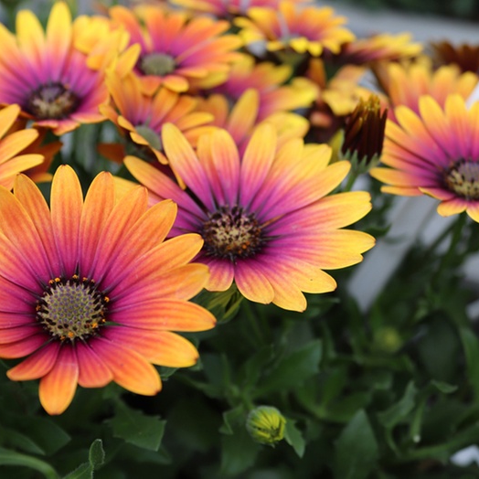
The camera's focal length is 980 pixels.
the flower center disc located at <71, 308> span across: 18 mm.
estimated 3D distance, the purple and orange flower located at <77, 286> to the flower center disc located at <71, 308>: 8 mm.
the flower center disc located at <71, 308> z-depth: 242 mm.
